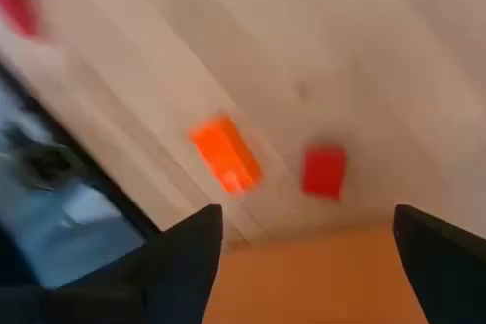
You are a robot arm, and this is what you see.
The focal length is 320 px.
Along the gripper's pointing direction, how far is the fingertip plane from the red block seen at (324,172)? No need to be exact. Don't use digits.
One hundred thirty millimetres.
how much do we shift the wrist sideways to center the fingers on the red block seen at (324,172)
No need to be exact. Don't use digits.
Twenty-one millimetres to the right.
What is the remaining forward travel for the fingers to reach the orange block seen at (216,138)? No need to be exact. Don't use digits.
One hundred fifty-five millimetres.
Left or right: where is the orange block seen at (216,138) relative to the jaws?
Left.
